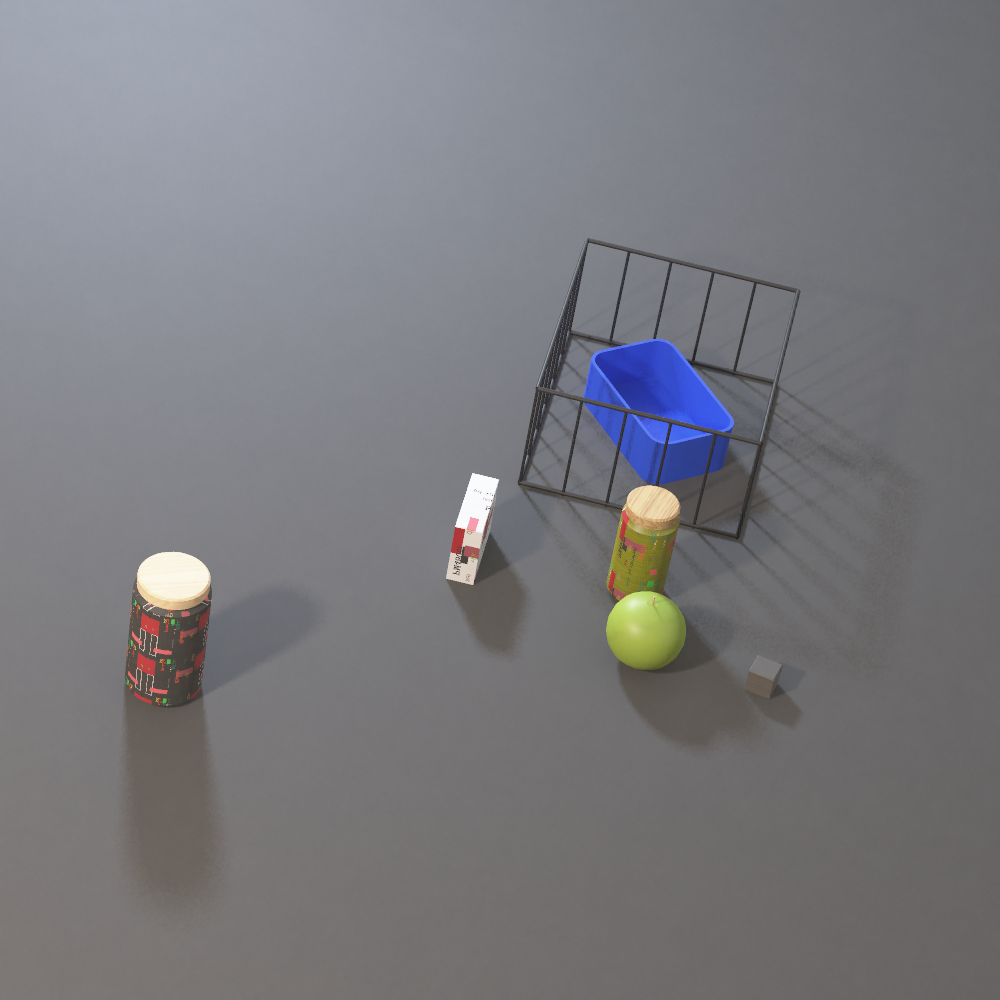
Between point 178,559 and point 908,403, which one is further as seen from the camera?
point 908,403

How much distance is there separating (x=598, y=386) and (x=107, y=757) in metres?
0.776

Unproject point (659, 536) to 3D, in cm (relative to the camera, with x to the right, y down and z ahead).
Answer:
(16.4, 3.8, 347.3)

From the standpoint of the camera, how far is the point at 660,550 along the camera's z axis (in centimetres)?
348.8

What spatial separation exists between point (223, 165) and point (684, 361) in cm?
64.2

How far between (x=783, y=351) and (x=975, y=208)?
1.986ft

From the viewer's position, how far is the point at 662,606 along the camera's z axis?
343.9cm

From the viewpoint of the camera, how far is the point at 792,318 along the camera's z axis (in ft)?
12.229

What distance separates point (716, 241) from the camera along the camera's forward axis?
405.1 cm

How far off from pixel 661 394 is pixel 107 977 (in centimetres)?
107.1

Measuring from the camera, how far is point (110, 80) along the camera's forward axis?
4.125 metres

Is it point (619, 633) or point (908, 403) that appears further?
point (908, 403)

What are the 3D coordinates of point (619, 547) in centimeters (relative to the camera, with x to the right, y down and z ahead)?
(12.4, 4.9, 350.5)

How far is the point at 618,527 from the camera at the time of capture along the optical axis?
138.07 inches

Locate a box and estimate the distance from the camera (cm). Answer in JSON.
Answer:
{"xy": [472, 529], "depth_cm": 348.6}

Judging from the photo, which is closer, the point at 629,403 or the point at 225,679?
the point at 225,679

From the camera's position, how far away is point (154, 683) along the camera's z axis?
10.862ft

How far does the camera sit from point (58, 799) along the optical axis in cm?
322.6
